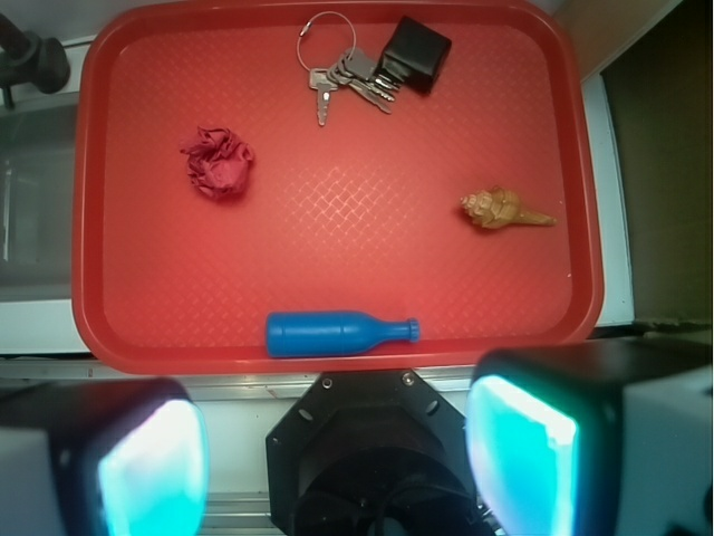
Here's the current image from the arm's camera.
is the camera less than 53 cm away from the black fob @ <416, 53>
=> yes
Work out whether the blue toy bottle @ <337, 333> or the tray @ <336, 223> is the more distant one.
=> the tray
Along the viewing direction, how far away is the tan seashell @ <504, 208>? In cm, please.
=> roughly 28 cm
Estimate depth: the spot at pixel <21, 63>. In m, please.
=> roughly 0.27 m
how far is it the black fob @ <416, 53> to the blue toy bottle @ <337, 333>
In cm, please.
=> roughly 22 cm
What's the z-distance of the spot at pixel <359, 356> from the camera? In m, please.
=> roughly 0.26 m
